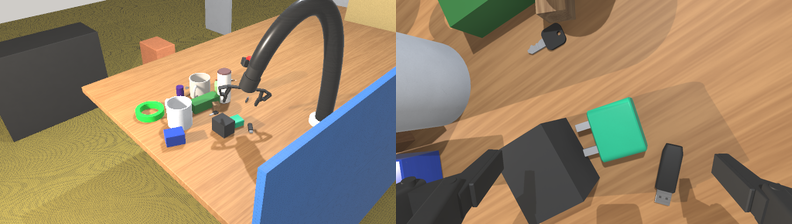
**Depth-wise, which is further back, the block @ <548, 170> or the key @ <549, 38>? Reply in plain English.**
The key, by depth.

**The charger @ <614, 130> is it farther from camera than point <438, 106>? True or false?**
false

**Depth reading at the USB stick @ <668, 173>? Reply in plain English.**
Depth: 19.6 centimetres.

**Point <439, 66> is how far from the camera? Reply in plain English.**
Looks like 21.4 centimetres.

**Is the camera more than 8.8 centimetres away from point <678, 198>? True or false?**
true

**So how far away from us is point <522, 190> in this picture? Reply in plain English.**
Depth: 18.1 centimetres.

**the depth at point <693, 8>? Reply in plain English.**
The camera is 19.2 centimetres from point <693, 8>.

